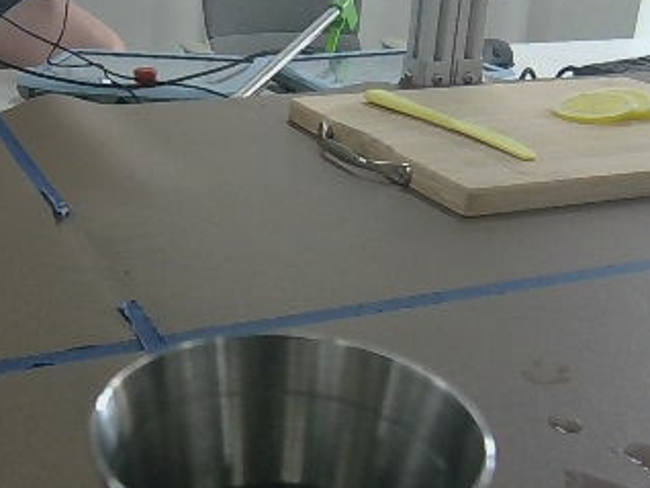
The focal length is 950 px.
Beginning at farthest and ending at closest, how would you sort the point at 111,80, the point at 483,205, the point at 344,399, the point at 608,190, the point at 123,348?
the point at 111,80 → the point at 608,190 → the point at 483,205 → the point at 123,348 → the point at 344,399

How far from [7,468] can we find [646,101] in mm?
585

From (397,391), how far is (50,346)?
270 mm

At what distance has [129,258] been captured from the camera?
46.3cm

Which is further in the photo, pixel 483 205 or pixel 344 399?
pixel 483 205

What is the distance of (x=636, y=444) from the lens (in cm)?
33.8

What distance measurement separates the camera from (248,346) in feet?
0.441

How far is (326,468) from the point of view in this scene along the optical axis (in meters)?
0.137

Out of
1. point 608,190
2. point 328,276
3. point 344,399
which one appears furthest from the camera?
point 608,190

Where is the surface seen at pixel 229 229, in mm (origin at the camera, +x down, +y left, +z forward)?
(-8, 51, 509)

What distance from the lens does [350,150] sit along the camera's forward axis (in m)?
0.648

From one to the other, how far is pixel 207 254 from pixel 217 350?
345 millimetres

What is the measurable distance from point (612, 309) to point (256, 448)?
0.337 meters

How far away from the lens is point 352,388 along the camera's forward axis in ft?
0.441

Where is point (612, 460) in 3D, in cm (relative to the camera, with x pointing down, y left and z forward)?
(7.2, -9.5, 32.7)

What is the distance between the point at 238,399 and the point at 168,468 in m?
0.014

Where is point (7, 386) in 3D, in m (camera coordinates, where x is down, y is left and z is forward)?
(0.053, 0.118, 0.341)

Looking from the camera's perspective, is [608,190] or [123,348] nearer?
[123,348]

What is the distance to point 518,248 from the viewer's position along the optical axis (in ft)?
1.670

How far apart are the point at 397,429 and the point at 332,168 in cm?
49.9

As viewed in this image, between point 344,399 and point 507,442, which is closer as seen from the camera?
point 344,399

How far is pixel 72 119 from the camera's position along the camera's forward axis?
0.702 meters

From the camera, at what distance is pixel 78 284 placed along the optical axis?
16.87 inches
